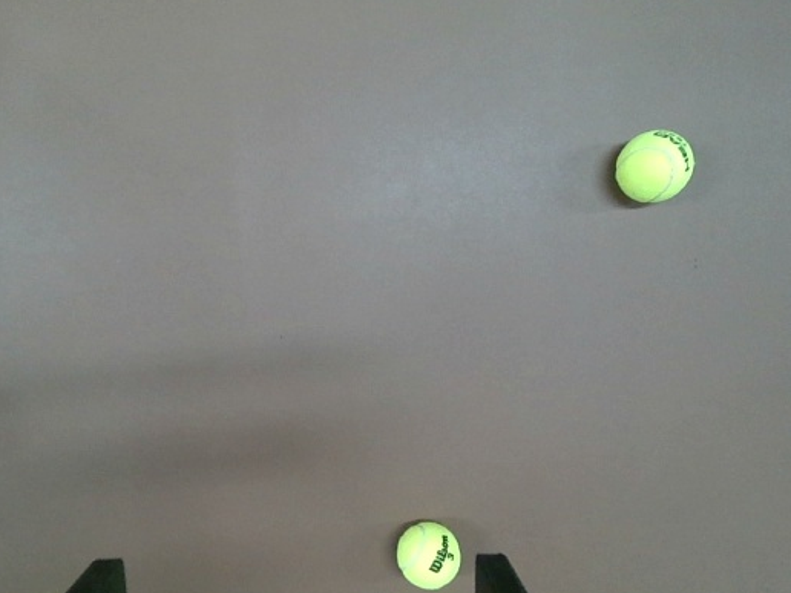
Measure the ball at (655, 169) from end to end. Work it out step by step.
Physical size ≈ 6.4 cm
Opposite edges: (655, 131), (655, 201)
Apparent size = 201 - 131 = 70 px
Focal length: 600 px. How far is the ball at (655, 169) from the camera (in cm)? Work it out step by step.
Depth = focal length * physical size / apparent size = 600 * 6.4 / 70 = 54.9 cm
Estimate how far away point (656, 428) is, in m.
0.643
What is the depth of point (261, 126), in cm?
60.3
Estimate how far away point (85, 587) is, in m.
0.139
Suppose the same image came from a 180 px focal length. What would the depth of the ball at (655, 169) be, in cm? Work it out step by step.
Depth = focal length * physical size / apparent size = 180 * 6.4 / 70 = 16.5 cm
